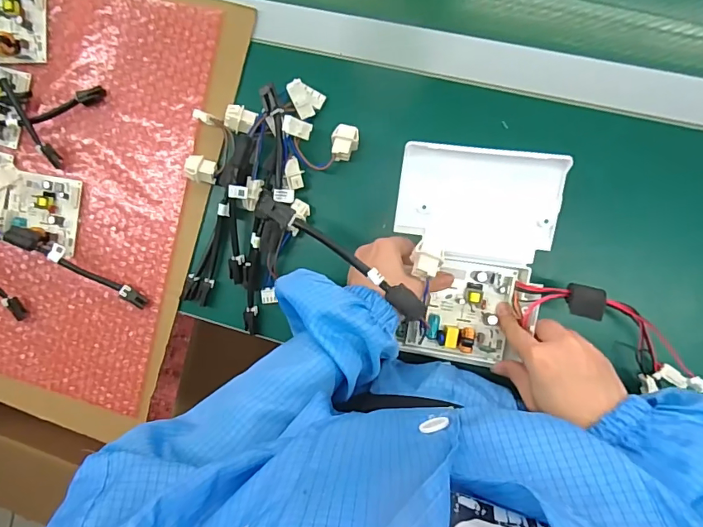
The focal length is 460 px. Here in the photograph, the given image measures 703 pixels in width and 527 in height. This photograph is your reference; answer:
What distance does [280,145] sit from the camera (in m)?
0.448

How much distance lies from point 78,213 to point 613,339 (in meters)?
0.574

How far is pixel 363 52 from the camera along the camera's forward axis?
473mm

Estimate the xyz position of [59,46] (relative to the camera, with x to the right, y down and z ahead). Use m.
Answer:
(-0.329, -0.243, 0.511)

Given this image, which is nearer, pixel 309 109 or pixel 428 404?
pixel 428 404

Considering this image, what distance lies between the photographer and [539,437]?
0.929ft

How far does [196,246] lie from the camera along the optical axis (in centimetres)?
49.3

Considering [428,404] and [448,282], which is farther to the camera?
[448,282]

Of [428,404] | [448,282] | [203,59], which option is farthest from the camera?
[203,59]

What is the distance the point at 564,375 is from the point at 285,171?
0.992 ft

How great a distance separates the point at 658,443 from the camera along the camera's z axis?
0.301m

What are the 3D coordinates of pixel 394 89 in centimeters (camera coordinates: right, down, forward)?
(4.1, -16.9, 46.7)

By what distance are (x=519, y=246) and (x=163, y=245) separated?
357 millimetres

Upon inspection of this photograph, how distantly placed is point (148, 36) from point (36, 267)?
0.931 feet

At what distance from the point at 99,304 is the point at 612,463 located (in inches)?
19.38

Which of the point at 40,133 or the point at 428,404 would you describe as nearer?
the point at 428,404

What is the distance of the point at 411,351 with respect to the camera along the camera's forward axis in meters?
0.436

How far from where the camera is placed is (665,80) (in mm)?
441

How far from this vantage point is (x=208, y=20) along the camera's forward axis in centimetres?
48.4

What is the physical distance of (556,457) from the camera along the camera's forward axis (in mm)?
272

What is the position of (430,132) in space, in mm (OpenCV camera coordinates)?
(77, -129, 476)

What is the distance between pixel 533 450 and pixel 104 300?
0.449 metres

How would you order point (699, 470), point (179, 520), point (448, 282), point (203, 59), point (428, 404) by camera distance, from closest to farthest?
point (179, 520) → point (699, 470) → point (428, 404) → point (448, 282) → point (203, 59)
